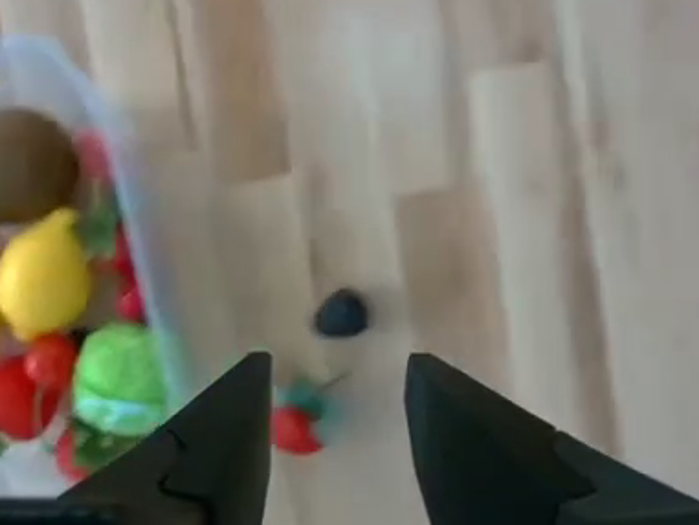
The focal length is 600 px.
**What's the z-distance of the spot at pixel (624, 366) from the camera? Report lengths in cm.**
28.6

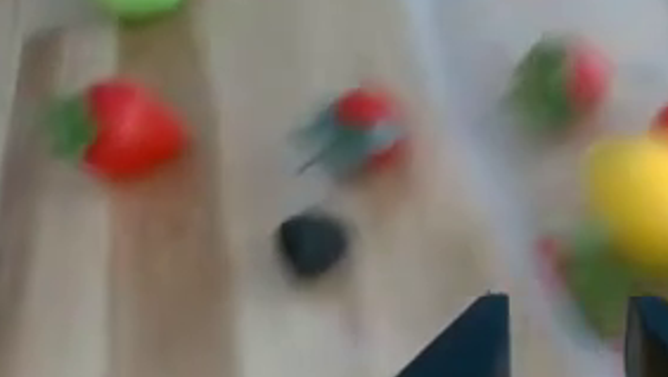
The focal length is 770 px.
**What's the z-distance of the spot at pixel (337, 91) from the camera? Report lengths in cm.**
34.9

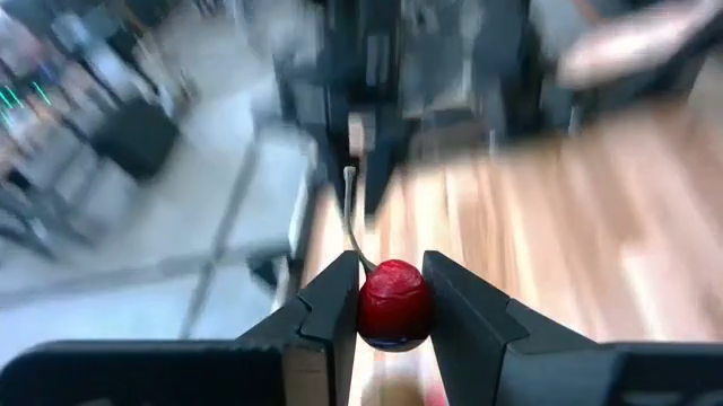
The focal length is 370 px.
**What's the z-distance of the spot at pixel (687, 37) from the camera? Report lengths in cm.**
42.2

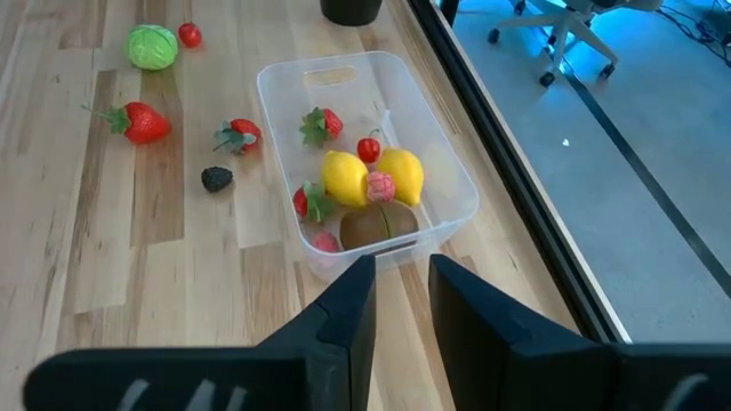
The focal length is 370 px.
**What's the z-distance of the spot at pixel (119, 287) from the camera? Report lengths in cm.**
29.2

